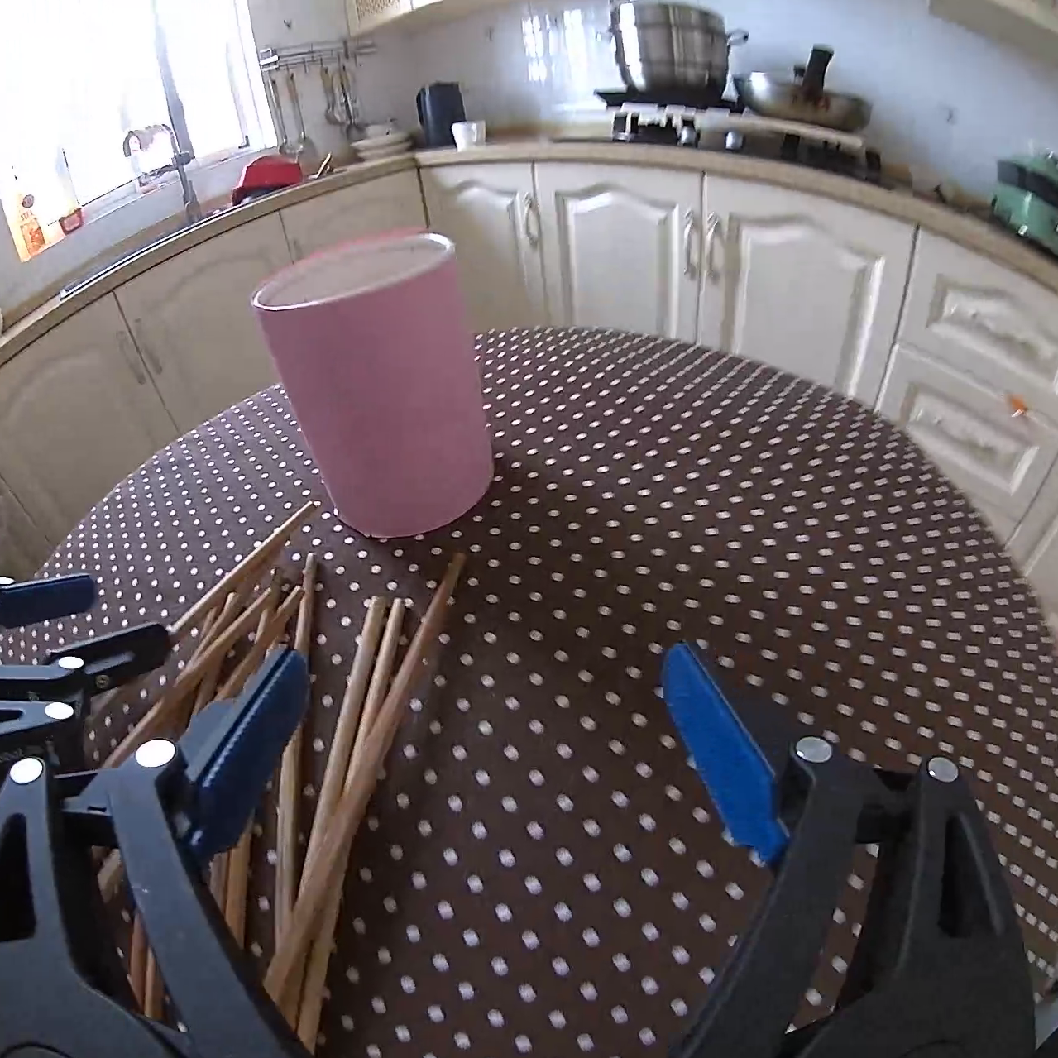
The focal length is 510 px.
- What's the distance from my viewpoint to the pink cylindrical holder at 365,326? (Unit: inches)
= 6.0
- Would you mind estimating how wide the pink cylindrical holder at 365,326 is? (Unit: inches)
= 2.9
